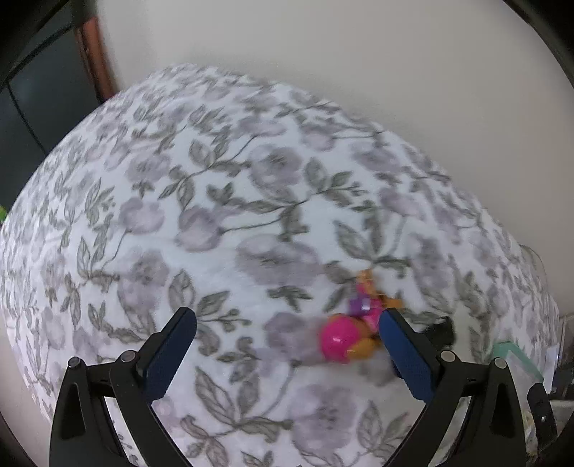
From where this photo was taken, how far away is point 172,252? 192 millimetres
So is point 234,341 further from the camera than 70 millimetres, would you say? yes
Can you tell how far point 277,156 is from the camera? 251 millimetres
